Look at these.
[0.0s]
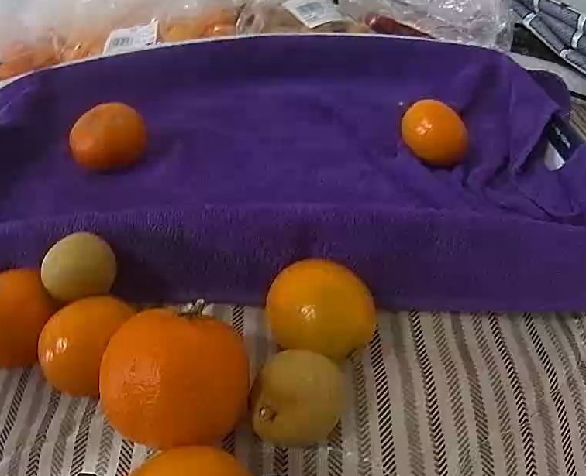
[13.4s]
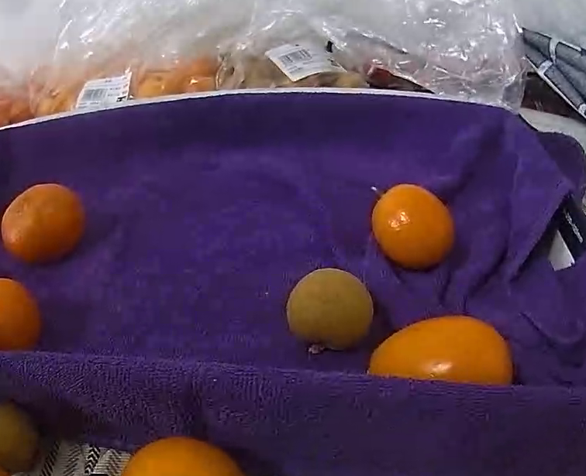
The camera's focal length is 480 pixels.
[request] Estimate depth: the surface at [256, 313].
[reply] Close to 17 cm.
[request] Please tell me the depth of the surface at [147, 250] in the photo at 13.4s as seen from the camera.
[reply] Roughly 21 cm.
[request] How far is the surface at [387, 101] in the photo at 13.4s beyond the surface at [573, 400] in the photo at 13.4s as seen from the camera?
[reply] That's about 17 cm.
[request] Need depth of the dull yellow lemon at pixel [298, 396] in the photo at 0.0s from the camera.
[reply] I'd estimate 12 cm.
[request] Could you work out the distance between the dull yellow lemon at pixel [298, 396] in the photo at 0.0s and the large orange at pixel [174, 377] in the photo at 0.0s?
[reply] About 3 cm, straight-line.
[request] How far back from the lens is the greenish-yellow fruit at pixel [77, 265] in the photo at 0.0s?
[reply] Close to 14 cm.
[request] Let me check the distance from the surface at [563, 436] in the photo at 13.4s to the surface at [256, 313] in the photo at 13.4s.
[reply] Roughly 11 cm in a straight line.
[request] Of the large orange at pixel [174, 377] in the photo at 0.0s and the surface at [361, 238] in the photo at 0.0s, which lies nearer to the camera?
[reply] The large orange at pixel [174, 377] in the photo at 0.0s, I think.
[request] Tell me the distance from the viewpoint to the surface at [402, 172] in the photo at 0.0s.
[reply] The depth is 22 cm.
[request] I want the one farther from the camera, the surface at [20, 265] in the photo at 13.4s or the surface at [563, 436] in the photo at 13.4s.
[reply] That would be the surface at [20, 265] in the photo at 13.4s.
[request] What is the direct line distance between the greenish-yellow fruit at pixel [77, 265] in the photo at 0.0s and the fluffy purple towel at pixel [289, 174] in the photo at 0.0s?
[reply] Around 12 cm.
